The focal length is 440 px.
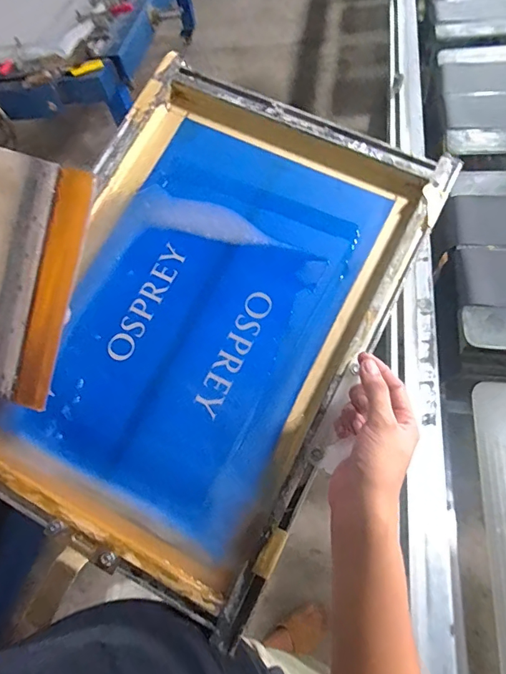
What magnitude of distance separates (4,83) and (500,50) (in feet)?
5.058

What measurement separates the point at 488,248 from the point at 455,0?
38.38 inches

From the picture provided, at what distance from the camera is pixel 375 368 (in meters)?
0.396

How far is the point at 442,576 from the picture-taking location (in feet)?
1.891

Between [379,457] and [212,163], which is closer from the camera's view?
[379,457]

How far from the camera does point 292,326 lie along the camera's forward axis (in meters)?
0.507

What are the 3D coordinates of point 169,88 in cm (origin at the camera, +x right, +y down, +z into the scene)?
(-10.8, -31.9, 56.9)

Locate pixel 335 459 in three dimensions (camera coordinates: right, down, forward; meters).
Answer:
(0.079, 0.118, 0.418)

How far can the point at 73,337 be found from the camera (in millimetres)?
515

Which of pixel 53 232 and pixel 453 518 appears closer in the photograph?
pixel 53 232

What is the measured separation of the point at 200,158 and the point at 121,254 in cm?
16.1

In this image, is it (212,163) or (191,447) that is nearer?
(191,447)

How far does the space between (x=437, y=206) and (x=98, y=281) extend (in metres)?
0.410

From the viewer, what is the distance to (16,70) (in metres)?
1.497

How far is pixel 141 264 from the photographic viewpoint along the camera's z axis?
537 millimetres

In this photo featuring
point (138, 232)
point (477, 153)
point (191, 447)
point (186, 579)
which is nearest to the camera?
point (186, 579)

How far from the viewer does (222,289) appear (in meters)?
0.524

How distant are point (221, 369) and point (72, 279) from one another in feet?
0.612

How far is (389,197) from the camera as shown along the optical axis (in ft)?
1.766

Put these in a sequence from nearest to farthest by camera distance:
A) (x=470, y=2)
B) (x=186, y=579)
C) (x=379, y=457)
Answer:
(x=379, y=457) → (x=186, y=579) → (x=470, y=2)

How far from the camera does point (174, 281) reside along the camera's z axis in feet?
1.745

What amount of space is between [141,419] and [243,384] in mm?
123

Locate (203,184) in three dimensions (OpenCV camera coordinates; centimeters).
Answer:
(-6.3, -19.2, 55.5)
